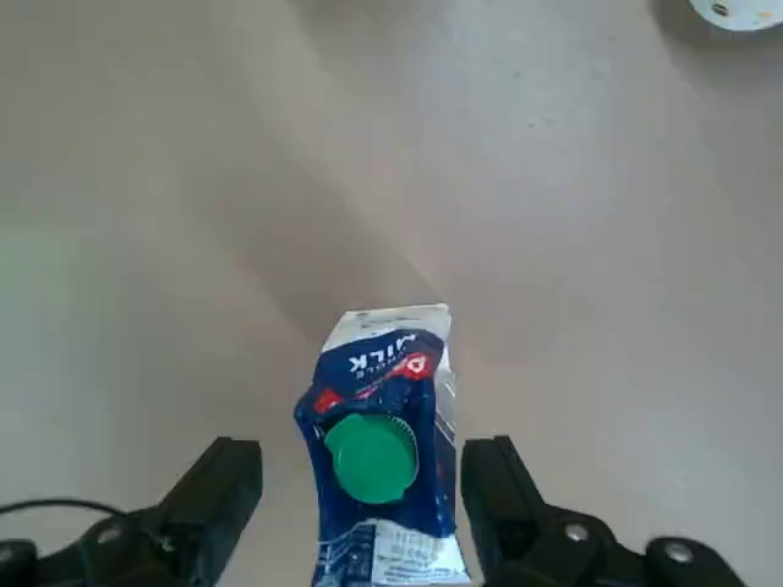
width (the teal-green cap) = 3.1 centimeters.
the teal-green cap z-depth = 17.7 centimeters.
